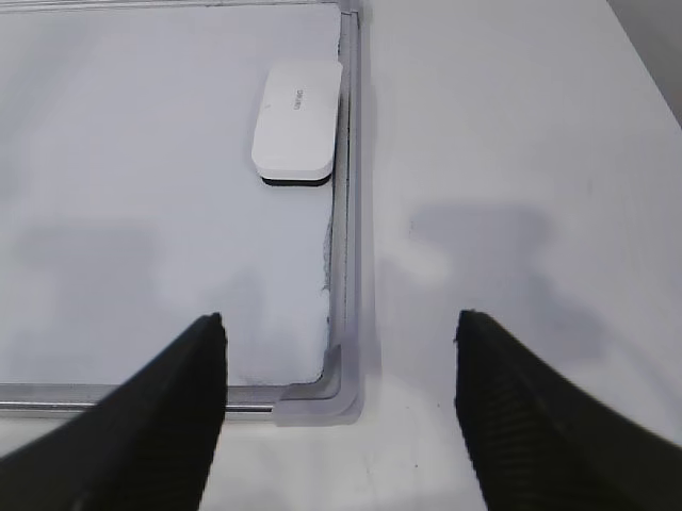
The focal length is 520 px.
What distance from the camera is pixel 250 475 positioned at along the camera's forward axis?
28.8 centimetres

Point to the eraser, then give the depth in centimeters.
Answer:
(297, 120), 40.2 centimeters

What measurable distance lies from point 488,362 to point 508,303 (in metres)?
0.260

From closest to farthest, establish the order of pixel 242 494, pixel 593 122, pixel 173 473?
pixel 173 473
pixel 242 494
pixel 593 122

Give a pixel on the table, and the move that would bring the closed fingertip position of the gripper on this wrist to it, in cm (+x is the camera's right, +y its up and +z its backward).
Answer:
(512,161), offset (13.6, 8.6, -29.9)

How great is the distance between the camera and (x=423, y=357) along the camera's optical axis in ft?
1.064

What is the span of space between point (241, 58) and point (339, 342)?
31.7 cm

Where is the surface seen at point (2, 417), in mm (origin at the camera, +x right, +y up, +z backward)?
(-200, -107, -309)

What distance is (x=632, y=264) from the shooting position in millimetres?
359

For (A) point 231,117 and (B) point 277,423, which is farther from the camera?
(A) point 231,117

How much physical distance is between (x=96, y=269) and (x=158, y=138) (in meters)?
0.131

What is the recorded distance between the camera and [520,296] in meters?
0.347

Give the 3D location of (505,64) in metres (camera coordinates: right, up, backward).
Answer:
(0.152, 0.162, -0.494)

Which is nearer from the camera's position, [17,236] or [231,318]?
[231,318]

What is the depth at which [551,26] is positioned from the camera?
0.528 meters

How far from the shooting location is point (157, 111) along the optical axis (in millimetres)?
462

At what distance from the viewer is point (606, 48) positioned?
1.654 feet

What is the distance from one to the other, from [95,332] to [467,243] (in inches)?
10.06

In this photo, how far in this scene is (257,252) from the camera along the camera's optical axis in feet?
1.204
